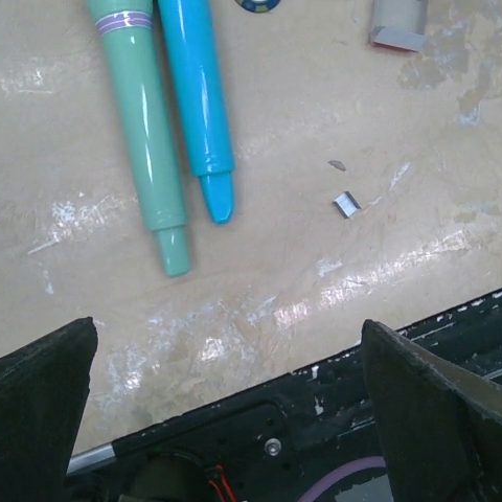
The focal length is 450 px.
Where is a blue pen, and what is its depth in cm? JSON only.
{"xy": [198, 84], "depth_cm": 29.7}
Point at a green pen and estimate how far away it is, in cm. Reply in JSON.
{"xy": [127, 39], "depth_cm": 28.6}
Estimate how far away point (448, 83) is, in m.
0.346
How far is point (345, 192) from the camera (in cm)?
34.7
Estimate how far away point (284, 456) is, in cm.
35.5
